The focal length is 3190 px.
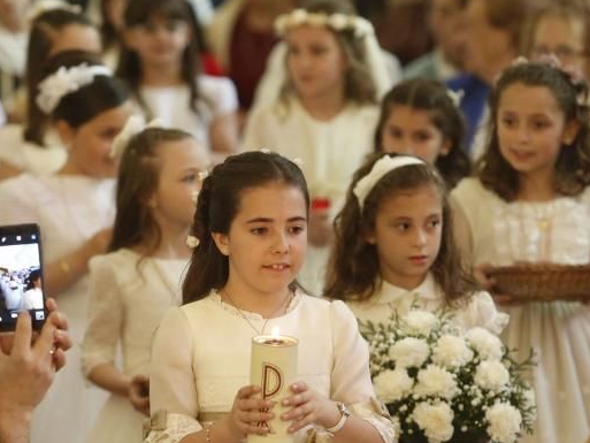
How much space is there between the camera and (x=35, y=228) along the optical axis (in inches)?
327

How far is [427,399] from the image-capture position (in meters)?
8.73

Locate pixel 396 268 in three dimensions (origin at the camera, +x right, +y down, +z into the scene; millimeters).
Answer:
(311, 145, 9813)

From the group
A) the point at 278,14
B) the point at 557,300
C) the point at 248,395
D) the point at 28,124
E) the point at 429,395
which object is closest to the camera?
the point at 248,395

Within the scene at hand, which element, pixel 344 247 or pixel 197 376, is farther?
pixel 344 247

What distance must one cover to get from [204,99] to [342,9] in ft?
4.29

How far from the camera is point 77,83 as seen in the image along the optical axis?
11.9m

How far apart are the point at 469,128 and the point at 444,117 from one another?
2.54 m

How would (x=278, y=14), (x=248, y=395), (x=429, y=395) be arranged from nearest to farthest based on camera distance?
(x=248, y=395), (x=429, y=395), (x=278, y=14)

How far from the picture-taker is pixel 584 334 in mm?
10739

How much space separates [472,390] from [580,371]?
6.47 ft

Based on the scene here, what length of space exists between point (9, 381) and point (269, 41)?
1085 centimetres

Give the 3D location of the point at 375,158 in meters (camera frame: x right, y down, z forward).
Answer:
(0.26, -0.21, 10.49)

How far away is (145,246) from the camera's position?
10.5 m

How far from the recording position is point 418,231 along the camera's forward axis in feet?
31.6

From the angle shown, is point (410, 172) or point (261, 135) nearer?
point (410, 172)

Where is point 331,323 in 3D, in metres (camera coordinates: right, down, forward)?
(0.10, 0.27, 8.29)

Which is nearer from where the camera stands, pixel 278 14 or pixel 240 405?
pixel 240 405

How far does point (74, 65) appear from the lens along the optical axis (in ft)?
40.8

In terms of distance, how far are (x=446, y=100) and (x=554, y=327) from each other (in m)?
1.49

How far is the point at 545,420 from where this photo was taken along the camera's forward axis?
1057 cm

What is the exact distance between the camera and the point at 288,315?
8281 mm

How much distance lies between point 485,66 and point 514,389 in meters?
5.74
